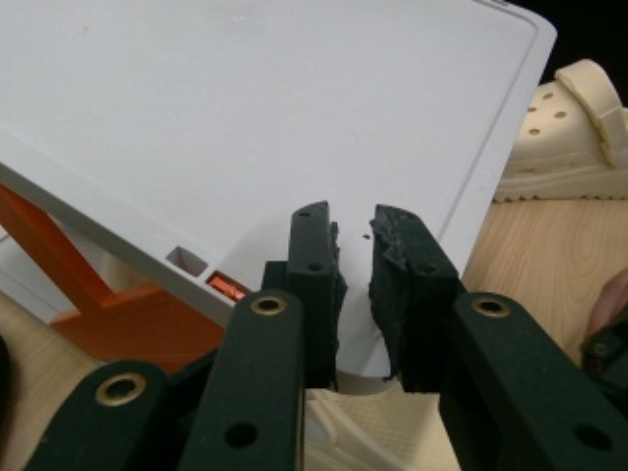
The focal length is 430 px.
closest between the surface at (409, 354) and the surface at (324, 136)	The surface at (409, 354).
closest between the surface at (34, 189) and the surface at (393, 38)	The surface at (34, 189).
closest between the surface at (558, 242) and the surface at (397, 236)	The surface at (397, 236).
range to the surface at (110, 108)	14 centimetres.
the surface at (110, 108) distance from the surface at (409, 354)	12 centimetres.
